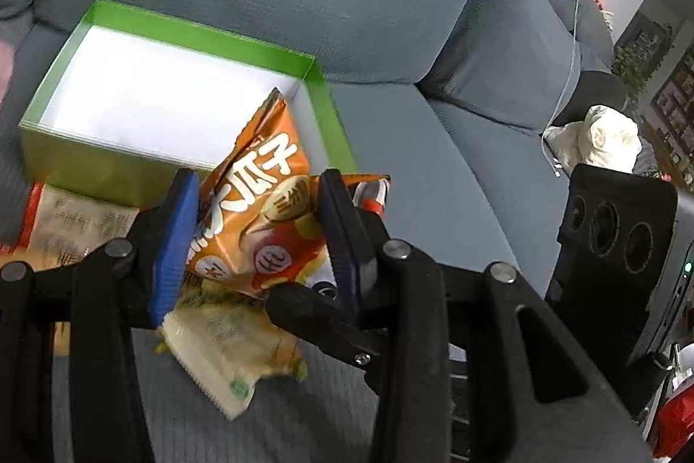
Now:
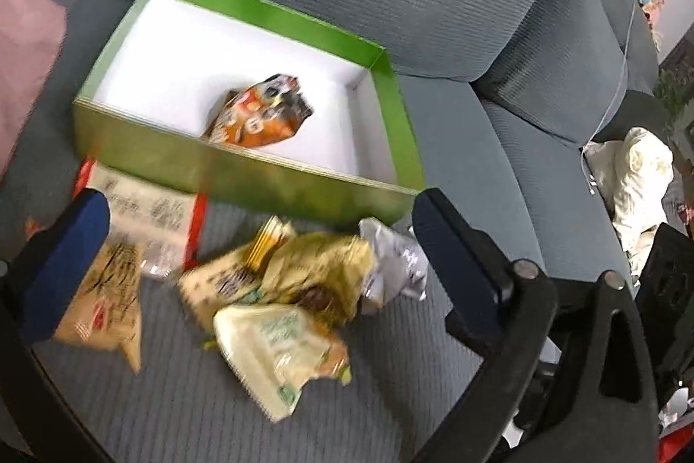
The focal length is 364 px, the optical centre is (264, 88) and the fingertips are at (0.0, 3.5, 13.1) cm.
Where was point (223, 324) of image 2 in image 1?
[171, 325]
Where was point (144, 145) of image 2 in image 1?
[87, 163]
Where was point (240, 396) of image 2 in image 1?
[193, 393]
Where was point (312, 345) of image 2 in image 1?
[260, 340]
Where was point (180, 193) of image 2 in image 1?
[123, 207]
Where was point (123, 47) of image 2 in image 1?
[65, 76]
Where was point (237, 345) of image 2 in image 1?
[186, 344]
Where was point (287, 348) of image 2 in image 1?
[233, 344]
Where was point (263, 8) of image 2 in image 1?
[192, 32]
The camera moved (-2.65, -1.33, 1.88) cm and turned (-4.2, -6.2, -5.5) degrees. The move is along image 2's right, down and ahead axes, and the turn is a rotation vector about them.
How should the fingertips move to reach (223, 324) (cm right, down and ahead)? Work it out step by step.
Same point in image 1: (171, 325)
Lens distortion: large, but it mostly cancels out here
Without the rotation = (171, 325) rotated by (4.2, 6.2, 5.5) degrees = (195, 276)
Shift in y = 276 - 324 = -48 px
Pixels from centre = 276 - 88 = 188 px
Depth = (focal length × move down - pixels from centre × move ahead) / shift = (364 × (-1.33) - 188 × 1.88) / (-48) = (-484.12 - 353.44) / (-48) = -837.56 / (-48) = 17.4 cm
Right of the camera ≈ -2.4 cm
Down from the camera ≈ 13.4 cm
Offset = (right, down, depth) - fingertips = (-2.4, 13.4, 17.4) - (0.0, 3.5, 13.1) = (-2.4, 9.9, 4.3) cm
If I closed now, would that point be between the fingertips? no
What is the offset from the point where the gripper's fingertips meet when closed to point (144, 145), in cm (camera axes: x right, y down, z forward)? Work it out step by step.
Same point in image 1: (87, 163)
Lens distortion: too large to triangulate
Estimated depth ≈ 22.3 cm
Right of the camera ≈ -7.7 cm
Down from the camera ≈ 3.6 cm
Offset = (right, down, depth) - fingertips = (-7.7, 3.6, 22.3) - (0.0, 3.5, 13.1) = (-7.7, 0.1, 9.2) cm
If I closed now, would that point be between the fingertips? no
